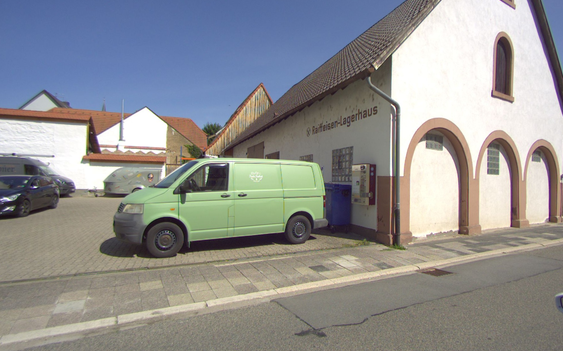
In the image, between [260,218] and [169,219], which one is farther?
[260,218]

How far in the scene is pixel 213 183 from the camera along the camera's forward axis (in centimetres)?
766

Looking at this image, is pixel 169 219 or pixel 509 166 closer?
pixel 169 219

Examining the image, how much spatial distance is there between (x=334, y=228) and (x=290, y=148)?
5.26m

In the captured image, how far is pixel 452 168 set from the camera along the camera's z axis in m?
8.95

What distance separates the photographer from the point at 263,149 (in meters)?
16.5

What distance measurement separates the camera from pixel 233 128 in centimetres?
2532

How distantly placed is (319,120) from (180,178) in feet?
19.5

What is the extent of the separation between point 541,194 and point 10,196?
20.4m

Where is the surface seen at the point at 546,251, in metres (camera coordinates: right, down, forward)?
(5.97, 1.65, 6.60)

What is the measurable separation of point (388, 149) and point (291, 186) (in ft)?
8.20

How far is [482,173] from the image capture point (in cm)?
985

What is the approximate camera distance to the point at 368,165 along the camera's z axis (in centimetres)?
755

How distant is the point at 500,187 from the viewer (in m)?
10.5

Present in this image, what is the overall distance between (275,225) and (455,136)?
6013 mm

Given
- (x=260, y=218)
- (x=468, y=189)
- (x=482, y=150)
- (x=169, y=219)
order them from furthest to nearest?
(x=482, y=150)
(x=468, y=189)
(x=260, y=218)
(x=169, y=219)

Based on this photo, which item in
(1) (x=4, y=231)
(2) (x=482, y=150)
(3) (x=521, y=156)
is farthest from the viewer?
(3) (x=521, y=156)

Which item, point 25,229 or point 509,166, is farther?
point 509,166

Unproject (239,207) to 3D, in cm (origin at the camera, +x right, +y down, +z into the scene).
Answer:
(-90, 65, 628)

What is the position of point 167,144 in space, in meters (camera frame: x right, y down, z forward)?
(-14.41, -3.76, 37.56)

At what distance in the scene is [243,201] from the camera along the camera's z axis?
6296 mm

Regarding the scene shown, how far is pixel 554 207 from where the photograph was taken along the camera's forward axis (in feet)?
40.7

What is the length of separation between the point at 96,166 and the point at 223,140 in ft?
31.1
